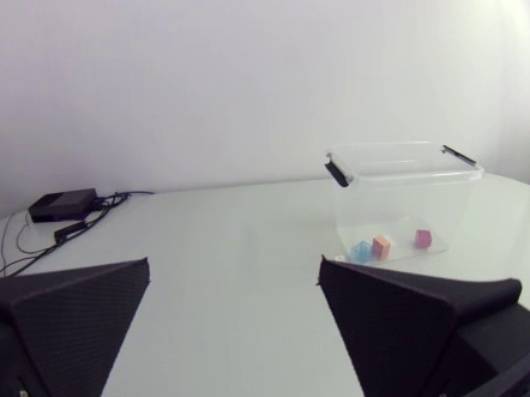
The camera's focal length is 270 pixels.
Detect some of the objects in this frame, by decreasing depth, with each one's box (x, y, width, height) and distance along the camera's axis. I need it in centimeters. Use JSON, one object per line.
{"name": "black power adapter box", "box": [29, 188, 68, 35], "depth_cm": 71.8}
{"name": "blue cube", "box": [350, 241, 23, 23], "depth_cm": 43.6}
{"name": "pink cube", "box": [372, 235, 19, 25], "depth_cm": 41.7}
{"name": "pink cube", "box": [415, 229, 17, 19], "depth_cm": 39.8}
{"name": "clear plastic storage box", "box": [327, 142, 157, 123], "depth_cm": 36.2}

